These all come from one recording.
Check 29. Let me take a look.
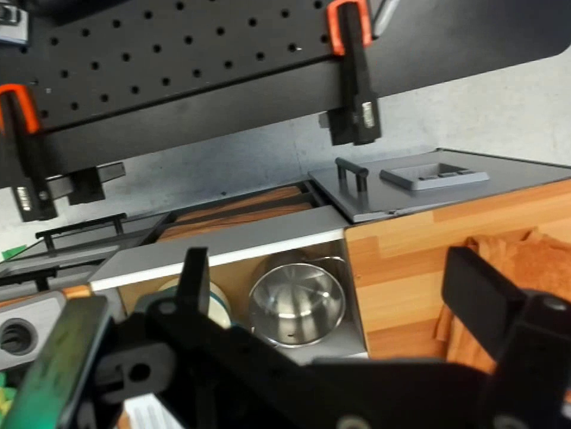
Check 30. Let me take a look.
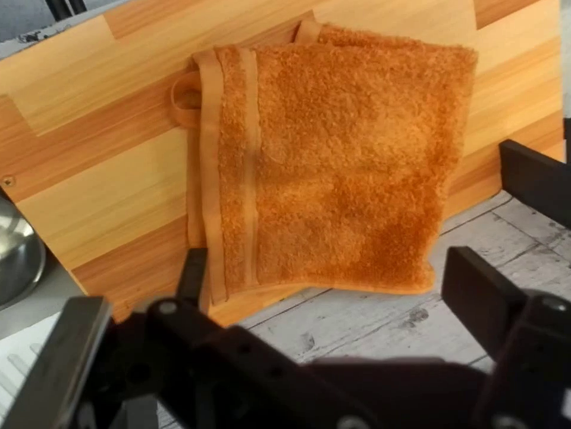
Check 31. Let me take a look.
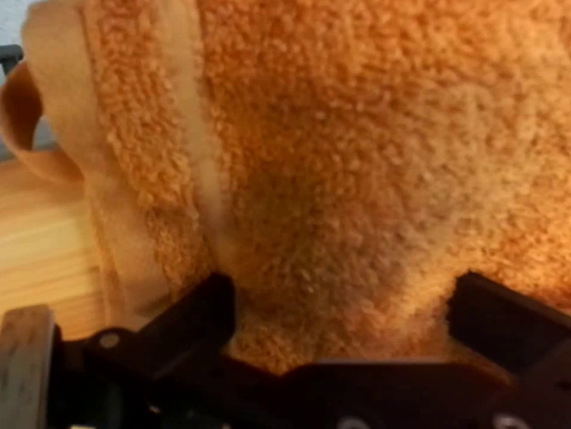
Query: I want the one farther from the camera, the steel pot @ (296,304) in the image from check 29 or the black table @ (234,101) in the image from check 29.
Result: I think the steel pot.
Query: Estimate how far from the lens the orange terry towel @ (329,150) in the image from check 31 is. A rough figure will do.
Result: It's 11 cm away.
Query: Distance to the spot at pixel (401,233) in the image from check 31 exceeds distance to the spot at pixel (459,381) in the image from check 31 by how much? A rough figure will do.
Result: Close to 3 cm.
